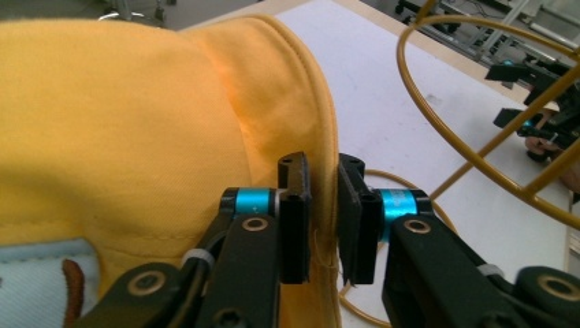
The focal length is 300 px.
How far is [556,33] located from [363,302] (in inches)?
146.47

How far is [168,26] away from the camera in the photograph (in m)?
1.512

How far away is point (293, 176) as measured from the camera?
0.093 metres

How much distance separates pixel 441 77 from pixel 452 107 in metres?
0.077

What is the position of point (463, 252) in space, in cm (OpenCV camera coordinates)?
(3.5, 1.8, 6.0)

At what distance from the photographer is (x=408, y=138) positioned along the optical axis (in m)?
0.383

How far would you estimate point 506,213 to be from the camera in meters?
0.335

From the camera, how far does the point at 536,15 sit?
2953mm

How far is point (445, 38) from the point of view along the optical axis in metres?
2.082

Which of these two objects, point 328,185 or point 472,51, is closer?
point 328,185

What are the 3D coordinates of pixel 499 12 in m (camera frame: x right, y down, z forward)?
(1.976, -1.425, 2.772)

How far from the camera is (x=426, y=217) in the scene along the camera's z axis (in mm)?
72

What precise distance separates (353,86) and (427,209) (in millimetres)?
373

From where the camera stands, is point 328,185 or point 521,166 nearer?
point 328,185

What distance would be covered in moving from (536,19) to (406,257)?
3.965 meters

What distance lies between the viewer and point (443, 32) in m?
2.129

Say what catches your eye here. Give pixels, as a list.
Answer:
- hat (138, 123)

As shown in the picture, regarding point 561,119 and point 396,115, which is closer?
point 561,119
